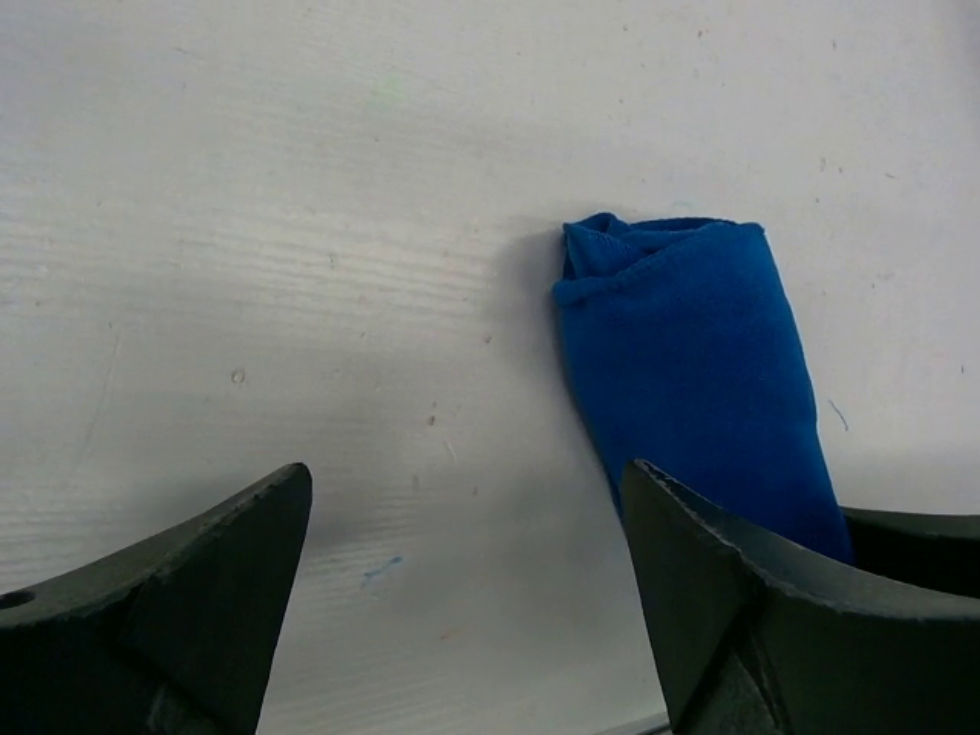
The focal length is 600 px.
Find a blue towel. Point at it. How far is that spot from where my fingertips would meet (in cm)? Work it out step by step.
Where the fingertips would meet: pixel (466, 471), depth ≈ 14.8 cm
Blue towel: pixel (689, 378), depth ≈ 20.1 cm
Ahead = object depth - fingertip depth = 20.1 - 14.8 = 5.3 cm
Right of the fingertips ≈ 7.2 cm
Down from the fingertips ≈ -2.2 cm
Straight-line distance = sqrt(ahead^2 + right^2 + down^2) = sqrt(5.3^2 + 7.2^2 + (-2.2)^2) = 9.2 cm
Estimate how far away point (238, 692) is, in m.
0.10
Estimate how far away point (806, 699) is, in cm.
6.4
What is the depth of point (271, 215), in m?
0.18
